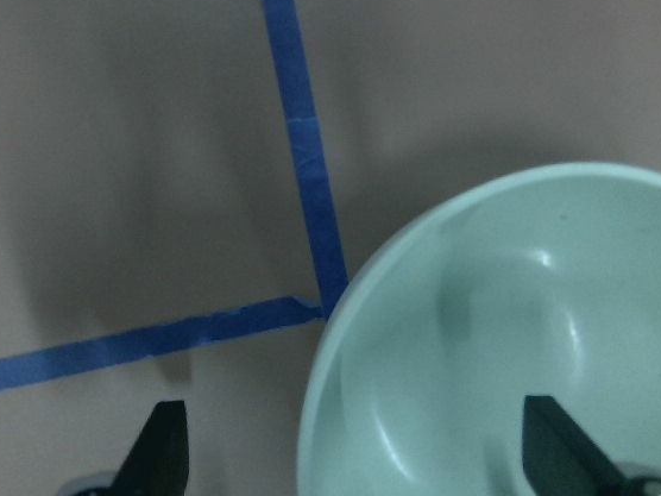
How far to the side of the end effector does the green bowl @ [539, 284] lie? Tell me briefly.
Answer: 2.4 inches to the right.
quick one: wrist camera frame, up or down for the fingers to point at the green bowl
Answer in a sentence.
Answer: Head up to aim at the green bowl.
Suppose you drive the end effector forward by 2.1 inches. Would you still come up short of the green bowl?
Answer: no
